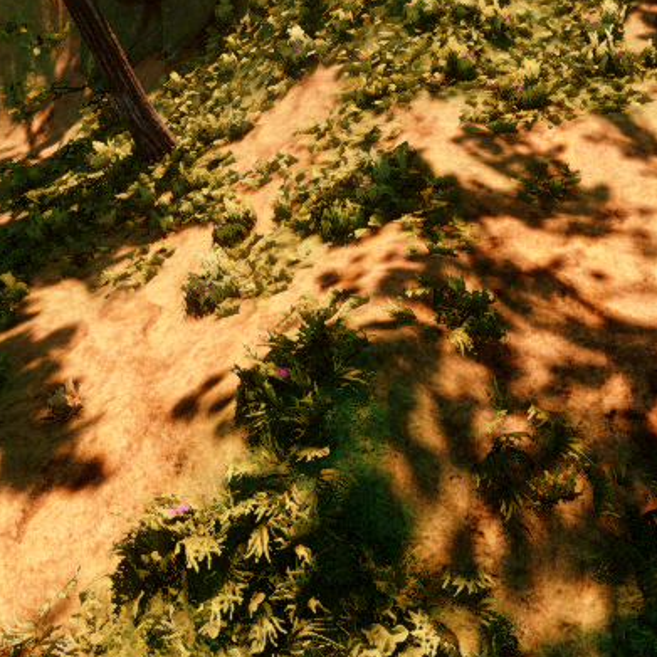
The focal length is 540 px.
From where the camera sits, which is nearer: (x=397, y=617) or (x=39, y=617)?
(x=397, y=617)

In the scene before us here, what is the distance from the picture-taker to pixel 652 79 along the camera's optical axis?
6930mm

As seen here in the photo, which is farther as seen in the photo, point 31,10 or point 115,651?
point 31,10

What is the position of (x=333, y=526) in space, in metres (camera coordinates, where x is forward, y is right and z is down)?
(3.34, 0.04, 1.16)

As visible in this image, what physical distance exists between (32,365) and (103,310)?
0.93m

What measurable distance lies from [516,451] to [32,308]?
19.3ft

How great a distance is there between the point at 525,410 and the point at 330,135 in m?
5.26

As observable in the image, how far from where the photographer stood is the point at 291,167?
7466mm

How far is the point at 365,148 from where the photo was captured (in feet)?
23.0

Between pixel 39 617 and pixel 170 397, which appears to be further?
pixel 170 397

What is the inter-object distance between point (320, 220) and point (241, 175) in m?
2.41

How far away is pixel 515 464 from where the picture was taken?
3647 millimetres

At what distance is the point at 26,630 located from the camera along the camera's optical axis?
11.9 ft

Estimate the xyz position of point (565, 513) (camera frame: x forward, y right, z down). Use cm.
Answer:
(352, 152, 116)

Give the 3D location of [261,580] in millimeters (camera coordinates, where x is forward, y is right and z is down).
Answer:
(3234, -373, 1409)

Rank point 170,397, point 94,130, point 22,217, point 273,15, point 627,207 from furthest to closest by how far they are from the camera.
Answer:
point 94,130 > point 273,15 > point 22,217 > point 627,207 > point 170,397

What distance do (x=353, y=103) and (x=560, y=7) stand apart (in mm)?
4049

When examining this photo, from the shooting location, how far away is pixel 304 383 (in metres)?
3.55

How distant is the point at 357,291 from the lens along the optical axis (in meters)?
4.73

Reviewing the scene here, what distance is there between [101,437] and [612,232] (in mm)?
5138

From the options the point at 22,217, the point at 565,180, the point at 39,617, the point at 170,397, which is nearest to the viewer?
the point at 39,617

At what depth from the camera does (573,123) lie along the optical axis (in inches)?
262

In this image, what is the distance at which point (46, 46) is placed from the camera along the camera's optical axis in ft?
41.3
